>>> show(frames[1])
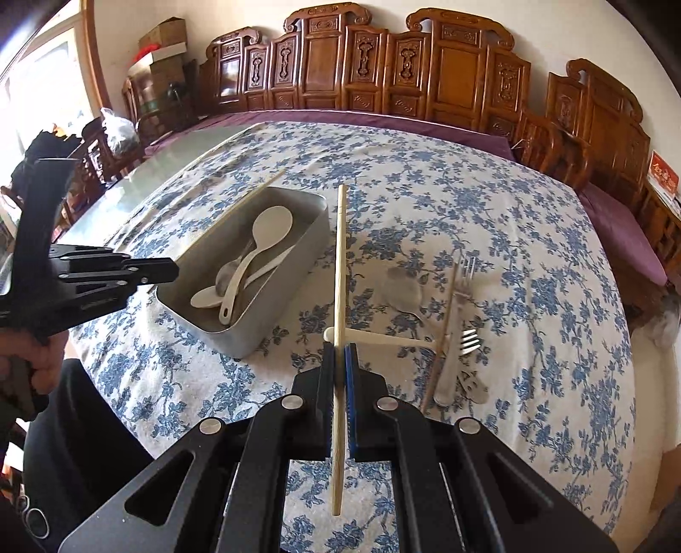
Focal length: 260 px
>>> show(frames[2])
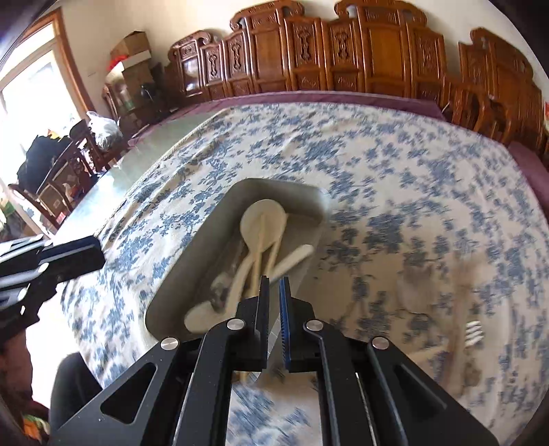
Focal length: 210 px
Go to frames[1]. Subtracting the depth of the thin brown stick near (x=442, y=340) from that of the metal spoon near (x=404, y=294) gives 0.04 metres.
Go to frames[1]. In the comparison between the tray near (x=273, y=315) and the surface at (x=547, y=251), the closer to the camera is the tray near (x=273, y=315).
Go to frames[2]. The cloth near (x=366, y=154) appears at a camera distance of 0.34 metres.
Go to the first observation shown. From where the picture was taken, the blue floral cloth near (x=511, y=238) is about 0.33 metres away.
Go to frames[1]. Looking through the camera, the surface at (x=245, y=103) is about 1.33 metres away.
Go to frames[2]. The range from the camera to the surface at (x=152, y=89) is 1.27 metres.
